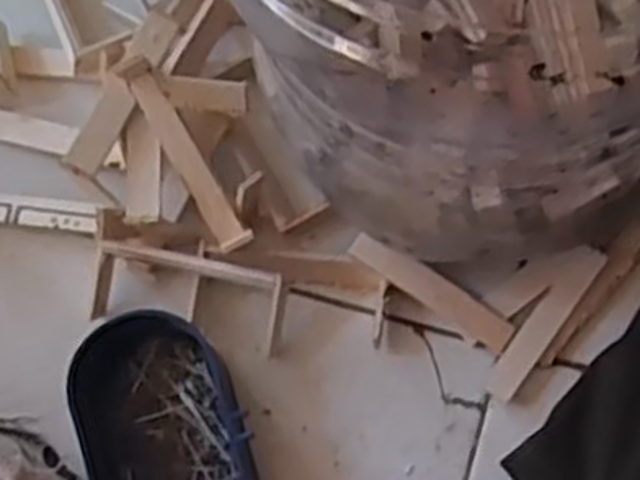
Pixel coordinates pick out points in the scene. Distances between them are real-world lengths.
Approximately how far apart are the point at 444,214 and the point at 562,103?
0.253 feet

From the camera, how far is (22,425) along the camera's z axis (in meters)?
0.588

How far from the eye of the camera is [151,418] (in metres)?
0.578

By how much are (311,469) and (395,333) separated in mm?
93

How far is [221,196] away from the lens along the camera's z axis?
571 millimetres

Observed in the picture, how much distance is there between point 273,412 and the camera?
57.3cm

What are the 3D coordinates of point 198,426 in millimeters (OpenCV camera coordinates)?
(-68, 108, 569)

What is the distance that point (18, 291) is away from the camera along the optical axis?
61.8 cm

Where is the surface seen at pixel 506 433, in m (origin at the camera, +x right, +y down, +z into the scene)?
(0.107, 0.111, 0.545)

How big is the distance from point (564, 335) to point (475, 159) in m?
0.150

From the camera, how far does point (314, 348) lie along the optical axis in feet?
1.901

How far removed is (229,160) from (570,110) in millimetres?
223

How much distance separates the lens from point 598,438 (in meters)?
0.534

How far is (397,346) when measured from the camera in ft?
1.880

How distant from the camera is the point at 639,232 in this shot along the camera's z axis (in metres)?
0.563

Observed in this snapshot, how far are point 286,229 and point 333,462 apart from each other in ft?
0.457

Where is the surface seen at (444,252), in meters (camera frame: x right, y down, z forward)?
(0.066, 0.007, 0.506)
